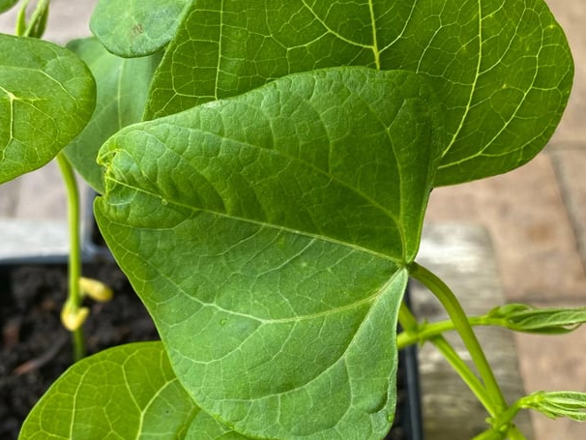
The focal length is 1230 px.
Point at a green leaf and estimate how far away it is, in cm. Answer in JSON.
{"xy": [280, 248], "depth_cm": 25.8}
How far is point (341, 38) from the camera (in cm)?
25.7
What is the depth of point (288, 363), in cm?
26.0
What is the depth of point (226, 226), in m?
0.255
